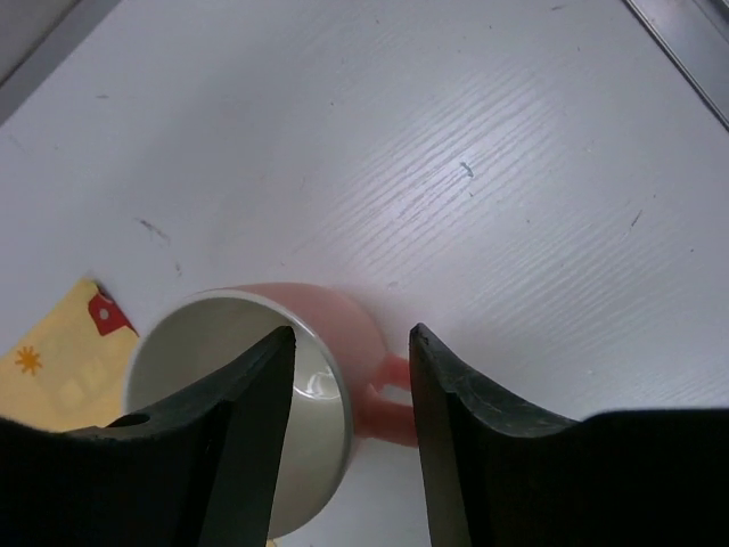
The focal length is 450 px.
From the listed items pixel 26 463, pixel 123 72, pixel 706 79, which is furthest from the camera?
pixel 123 72

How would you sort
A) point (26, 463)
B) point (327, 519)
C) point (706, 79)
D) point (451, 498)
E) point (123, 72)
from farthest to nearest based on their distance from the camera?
point (123, 72) → point (327, 519) → point (706, 79) → point (451, 498) → point (26, 463)

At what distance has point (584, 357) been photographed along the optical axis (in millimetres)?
213

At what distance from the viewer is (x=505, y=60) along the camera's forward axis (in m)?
0.22

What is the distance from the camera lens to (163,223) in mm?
262

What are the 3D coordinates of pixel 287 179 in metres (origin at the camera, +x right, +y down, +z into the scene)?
(-0.043, -0.053, 0.243)

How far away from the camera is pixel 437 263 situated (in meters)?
0.23

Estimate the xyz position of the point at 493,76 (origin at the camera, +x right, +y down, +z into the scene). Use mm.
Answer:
(62, -97, 218)

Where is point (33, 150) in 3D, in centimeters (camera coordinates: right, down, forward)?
(-21.2, -8.0, 28.3)

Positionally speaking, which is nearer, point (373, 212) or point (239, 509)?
point (239, 509)

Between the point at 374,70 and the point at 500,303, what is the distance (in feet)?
0.44

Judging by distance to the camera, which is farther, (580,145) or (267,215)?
(267,215)

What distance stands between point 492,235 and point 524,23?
0.10 metres

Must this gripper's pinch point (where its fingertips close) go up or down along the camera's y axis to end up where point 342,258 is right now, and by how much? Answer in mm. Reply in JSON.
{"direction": "up", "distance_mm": 29}

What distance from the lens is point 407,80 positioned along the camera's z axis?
227mm

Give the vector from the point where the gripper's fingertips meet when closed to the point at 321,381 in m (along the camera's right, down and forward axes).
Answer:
(-0.018, 0.035, 0.087)

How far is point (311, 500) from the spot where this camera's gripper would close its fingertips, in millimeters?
62

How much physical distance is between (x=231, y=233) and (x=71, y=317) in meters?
0.12

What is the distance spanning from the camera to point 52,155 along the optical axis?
0.917ft

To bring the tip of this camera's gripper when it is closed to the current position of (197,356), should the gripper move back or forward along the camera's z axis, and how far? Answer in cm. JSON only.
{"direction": "forward", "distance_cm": 2.2}

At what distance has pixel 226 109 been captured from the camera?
25.0 centimetres

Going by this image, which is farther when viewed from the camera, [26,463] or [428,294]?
[428,294]

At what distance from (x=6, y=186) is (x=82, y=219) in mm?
65

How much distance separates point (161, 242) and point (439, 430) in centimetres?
22.3

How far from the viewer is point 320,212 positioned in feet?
0.79

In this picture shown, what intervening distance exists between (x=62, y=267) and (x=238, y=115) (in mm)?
150

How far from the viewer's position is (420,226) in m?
0.23
